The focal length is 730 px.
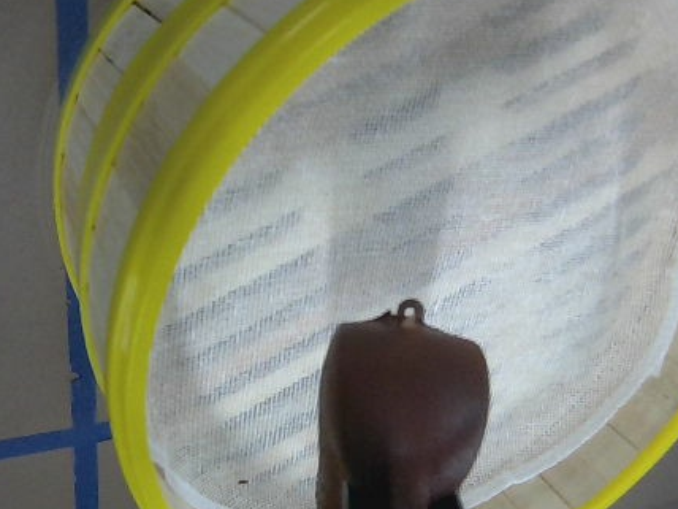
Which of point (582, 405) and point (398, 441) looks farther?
point (582, 405)

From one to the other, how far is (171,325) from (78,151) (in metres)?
0.063

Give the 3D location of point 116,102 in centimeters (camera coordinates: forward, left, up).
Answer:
(19.5, 5.9, 4.0)

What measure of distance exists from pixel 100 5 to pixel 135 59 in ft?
0.183

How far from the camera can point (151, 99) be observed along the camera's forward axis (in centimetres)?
18.1

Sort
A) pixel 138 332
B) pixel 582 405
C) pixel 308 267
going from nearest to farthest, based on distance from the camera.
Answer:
pixel 138 332 < pixel 308 267 < pixel 582 405

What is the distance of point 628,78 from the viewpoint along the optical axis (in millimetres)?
233

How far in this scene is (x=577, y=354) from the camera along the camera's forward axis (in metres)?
0.282

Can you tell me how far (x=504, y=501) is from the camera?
0.290 metres

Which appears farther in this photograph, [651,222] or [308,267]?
[651,222]

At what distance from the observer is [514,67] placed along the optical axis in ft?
0.699

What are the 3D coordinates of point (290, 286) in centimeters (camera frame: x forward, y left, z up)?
(21.5, 1.4, -0.9)

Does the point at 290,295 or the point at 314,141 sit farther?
the point at 290,295

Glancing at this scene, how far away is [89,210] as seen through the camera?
19.3cm

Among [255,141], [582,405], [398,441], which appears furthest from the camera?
[582,405]

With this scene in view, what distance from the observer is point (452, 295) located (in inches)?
9.61

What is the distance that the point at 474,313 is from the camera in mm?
252

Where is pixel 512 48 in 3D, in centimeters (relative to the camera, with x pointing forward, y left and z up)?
(21.0, -5.0, 5.9)

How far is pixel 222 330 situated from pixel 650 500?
0.468 metres

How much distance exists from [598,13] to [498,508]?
0.187 meters

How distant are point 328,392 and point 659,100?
6.47 inches

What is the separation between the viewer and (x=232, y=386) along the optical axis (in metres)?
0.221

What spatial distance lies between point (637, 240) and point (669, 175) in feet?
0.085
